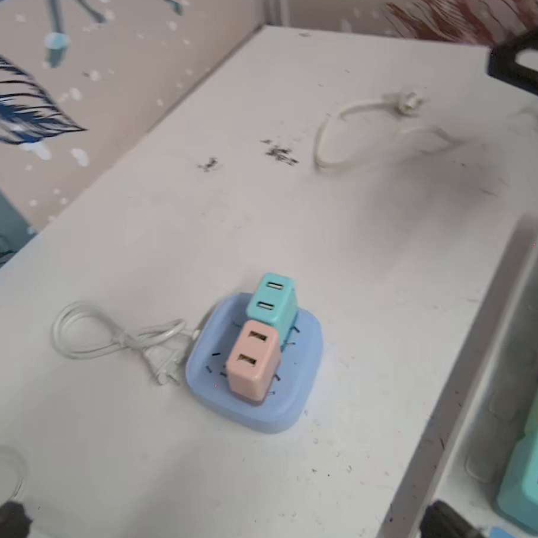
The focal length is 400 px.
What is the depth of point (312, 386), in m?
0.328
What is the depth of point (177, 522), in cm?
29.3
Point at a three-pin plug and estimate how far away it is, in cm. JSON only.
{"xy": [408, 102], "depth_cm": 47.6}
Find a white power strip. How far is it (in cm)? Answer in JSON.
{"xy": [468, 434], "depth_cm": 25.5}
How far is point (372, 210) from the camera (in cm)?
42.0
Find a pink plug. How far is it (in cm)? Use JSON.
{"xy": [253, 360], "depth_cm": 26.9}
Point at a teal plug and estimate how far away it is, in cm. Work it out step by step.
Pixel: (272, 299)
Opposite edges: (266, 323), (290, 278)
Span in pixels = sqrt((290 - 266)^2 + (323 - 278)^2) = 51 px
Actual span: about 3.8 cm
Depth = focal length * actual span / span in pixels = 400 * 3.8 / 51 = 29.8 cm
